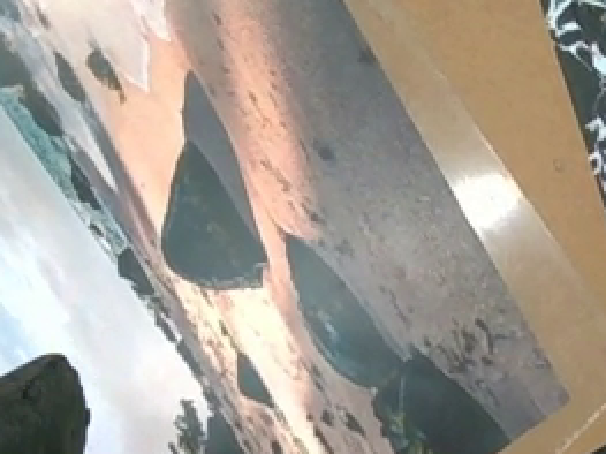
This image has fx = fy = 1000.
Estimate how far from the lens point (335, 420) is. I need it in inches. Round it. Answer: Roughly 14 inches from the viewpoint.
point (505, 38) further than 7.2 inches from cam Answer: yep
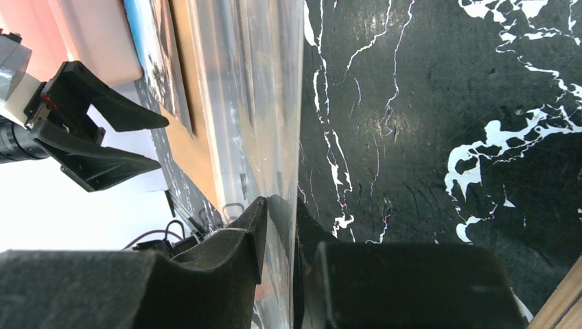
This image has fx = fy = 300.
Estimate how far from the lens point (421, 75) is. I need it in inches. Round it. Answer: Roughly 5 inches from the viewpoint.
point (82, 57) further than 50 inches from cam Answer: nope
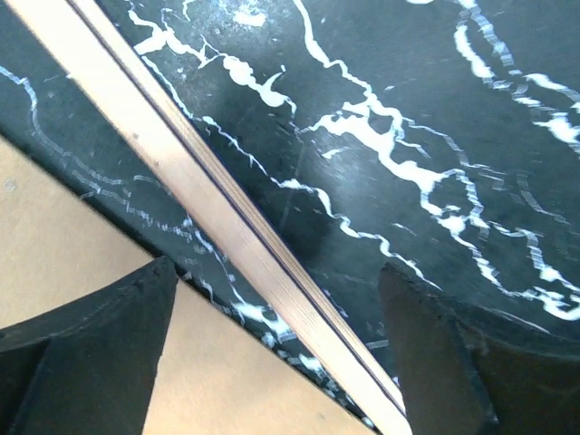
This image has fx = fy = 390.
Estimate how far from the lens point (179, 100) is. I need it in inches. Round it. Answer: Roughly 6 inches from the viewpoint.
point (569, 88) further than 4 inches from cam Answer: yep
